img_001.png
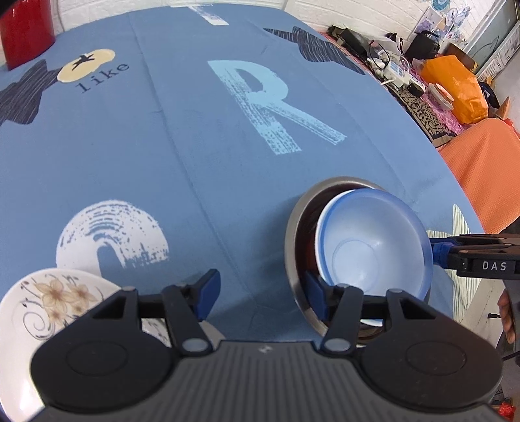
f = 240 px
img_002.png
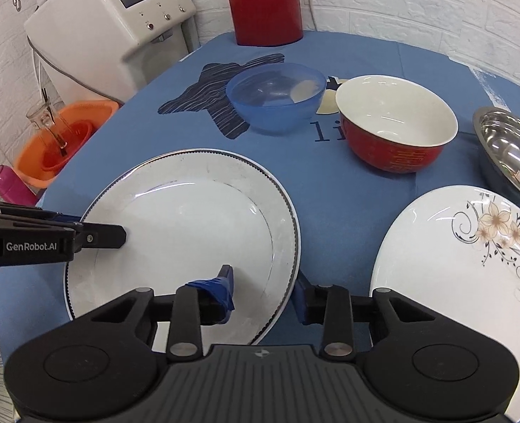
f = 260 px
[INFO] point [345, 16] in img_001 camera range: 68.3 centimetres
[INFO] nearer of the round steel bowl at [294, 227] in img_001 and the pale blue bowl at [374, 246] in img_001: the round steel bowl
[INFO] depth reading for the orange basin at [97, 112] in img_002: 56.8 centimetres
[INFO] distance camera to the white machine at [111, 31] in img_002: 36.3 centimetres
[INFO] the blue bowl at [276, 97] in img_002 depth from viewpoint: 29.0 centimetres
